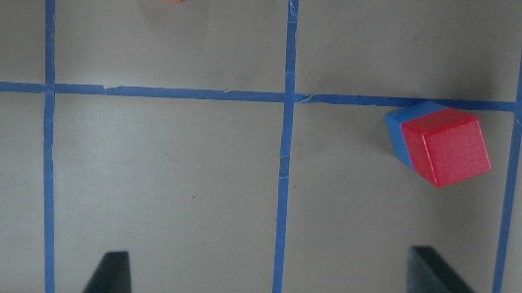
**In this image, how far are the gripper's fingertips from the red block at (444, 141)? Answer in a sentence.**
It's 27.4 cm.

**What move in the gripper's own frame would carry the fingertips to the blue block at (401, 116)? Tell me briefly.**
Approximately 15.3 cm right, 1.0 cm up and 28.7 cm forward.

